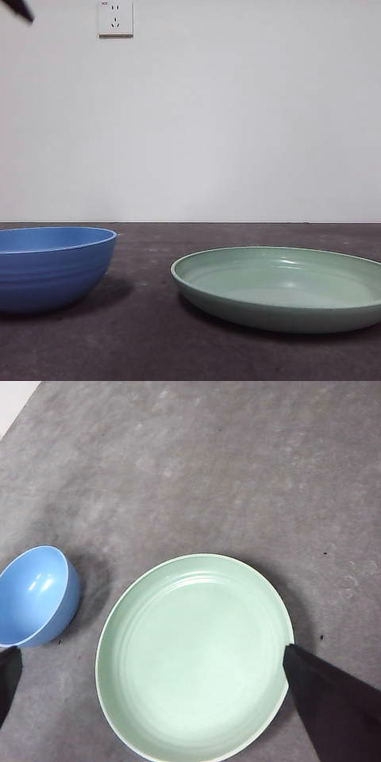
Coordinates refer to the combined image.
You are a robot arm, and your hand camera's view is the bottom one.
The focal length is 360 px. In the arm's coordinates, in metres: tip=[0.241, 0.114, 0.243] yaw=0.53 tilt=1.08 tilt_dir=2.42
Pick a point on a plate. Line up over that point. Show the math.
Plate: pixel (194, 654)
Where the gripper would land: (298, 753)
Offset right in the image ~ -0.076 m
Offset up in the image ~ 0.091 m
Image right, in the arm's axes = (cos(yaw), sin(yaw)) = (cos(0.53), sin(0.53)) = (0.863, 0.506)
Image up, in the arm's axes = (-sin(yaw), cos(yaw)) = (-0.506, 0.863)
Move = offset right * image right + offset up * image up = -0.076 * (0.863, 0.506) + 0.091 * (-0.506, 0.863) = (-0.112, 0.040) m
Target = tip + move = (0.241, 0.114) + (-0.112, 0.040) = (0.129, 0.154) m
Distance to move = sqrt((-0.112)**2 + 0.040**2) = 0.119 m
Lined up before the move (within 0.02 m)? 0.119 >= 0.02, so no
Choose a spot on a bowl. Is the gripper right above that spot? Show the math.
Bowl: pixel (31, 597)
Where the gripper would land: (298, 753)
Offset right in the image ~ -0.307 m
Offset up in the image ~ 0.214 m
Image right, in the arm's axes = (cos(yaw), sin(yaw)) = (cos(0.53), sin(0.53)) = (0.863, 0.506)
Image up, in the arm's axes = (-sin(yaw), cos(yaw)) = (-0.506, 0.863)
Move = offset right * image right + offset up * image up = -0.307 * (0.863, 0.506) + 0.214 * (-0.506, 0.863) = (-0.373, 0.029) m
Target = tip + move = (0.241, 0.114) + (-0.373, 0.029) = (-0.132, 0.143) m
Distance to move = sqrt((-0.373)**2 + 0.029**2) = 0.374 m
Lined up (within 0.02 m)? 0.374 >= 0.02, so no
